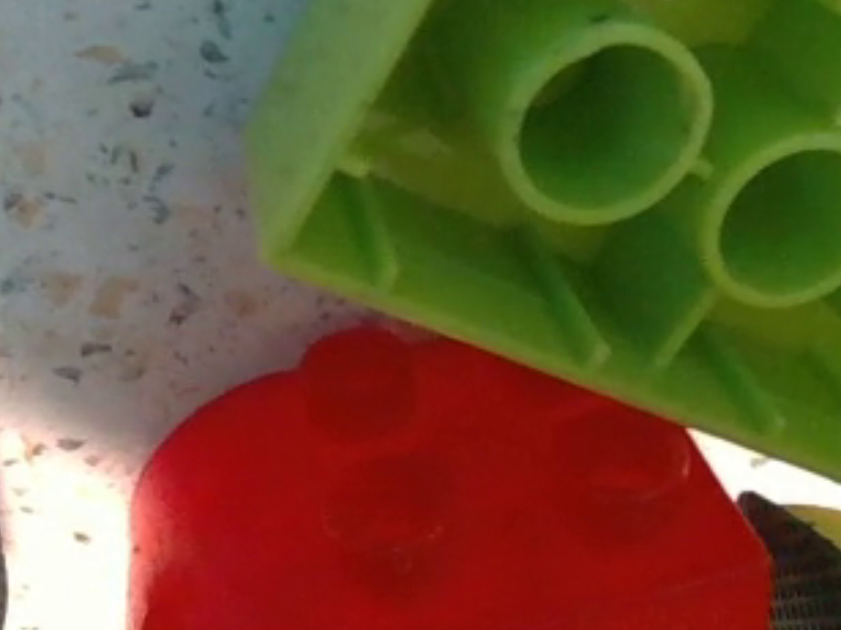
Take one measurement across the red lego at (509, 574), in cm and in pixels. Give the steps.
Physical size ≈ 4.8 cm
Endpoints: (135, 574), (768, 574)
Size in pixels = 768 - 135 = 633 px
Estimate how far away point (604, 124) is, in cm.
7.2
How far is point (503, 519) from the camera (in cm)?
7.6
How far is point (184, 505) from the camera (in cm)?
8.6
